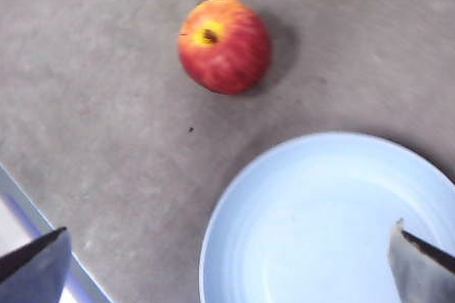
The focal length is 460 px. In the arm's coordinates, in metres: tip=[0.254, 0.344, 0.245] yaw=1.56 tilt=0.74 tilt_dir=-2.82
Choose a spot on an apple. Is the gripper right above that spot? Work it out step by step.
Apple: pixel (225, 44)
Spot straight below the gripper: (320, 280)
Gap right in the picture ≈ -0.056 m
Gap up in the picture ≈ 0.166 m
Picture right, in the arm's axes = (cos(yaw), sin(yaw)) = (cos(1.56), sin(1.56)) = (0.011, 1.000)
Picture up, in the arm's axes = (-sin(yaw), cos(yaw)) = (-1.000, 0.011)
Move = gap right · picture right + gap up · picture up = -0.056 · (0.011, 1.000) + 0.166 · (-1.000, 0.011) = (-0.167, -0.054) m
Goal = tip + move = (0.254, 0.344) + (-0.167, -0.054) = (0.087, 0.290) m
Distance to move = √((-0.167)² + (-0.054)²) = 0.176 m
Lined up (within 0.02 m)? 0.176 ≥ 0.02, so no
